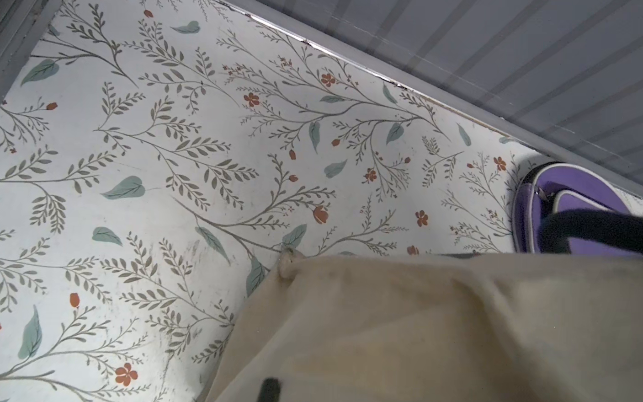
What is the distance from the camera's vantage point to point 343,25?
38.6 centimetres

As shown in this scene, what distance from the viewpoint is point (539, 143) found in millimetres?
478

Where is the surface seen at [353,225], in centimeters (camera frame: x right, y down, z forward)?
(2.9, 2.4, 31.4)

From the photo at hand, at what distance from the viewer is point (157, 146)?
25.8cm

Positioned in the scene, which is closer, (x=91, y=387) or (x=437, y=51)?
(x=91, y=387)

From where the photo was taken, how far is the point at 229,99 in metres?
0.300

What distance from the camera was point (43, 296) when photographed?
19.4cm

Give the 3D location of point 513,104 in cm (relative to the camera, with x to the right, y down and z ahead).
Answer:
(24.9, -11.7, 45.8)

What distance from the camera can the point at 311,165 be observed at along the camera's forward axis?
1.034 feet

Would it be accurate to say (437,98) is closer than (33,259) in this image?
No

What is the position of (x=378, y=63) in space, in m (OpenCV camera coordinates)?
(0.065, -0.154, 0.397)

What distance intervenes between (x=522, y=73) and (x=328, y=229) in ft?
1.000

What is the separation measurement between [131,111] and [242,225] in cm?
13.7

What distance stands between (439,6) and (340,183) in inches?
8.09

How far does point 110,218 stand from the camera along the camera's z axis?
226 millimetres

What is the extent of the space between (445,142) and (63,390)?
0.431 metres

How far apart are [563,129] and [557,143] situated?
0.030 metres

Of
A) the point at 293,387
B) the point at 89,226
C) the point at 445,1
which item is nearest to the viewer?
the point at 293,387

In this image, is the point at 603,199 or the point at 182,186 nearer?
the point at 182,186

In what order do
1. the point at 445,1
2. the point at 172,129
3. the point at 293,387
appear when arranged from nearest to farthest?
the point at 293,387, the point at 172,129, the point at 445,1

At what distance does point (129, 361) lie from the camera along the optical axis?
204 mm

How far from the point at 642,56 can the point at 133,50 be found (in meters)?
0.518

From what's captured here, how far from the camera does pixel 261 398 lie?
0.260 feet
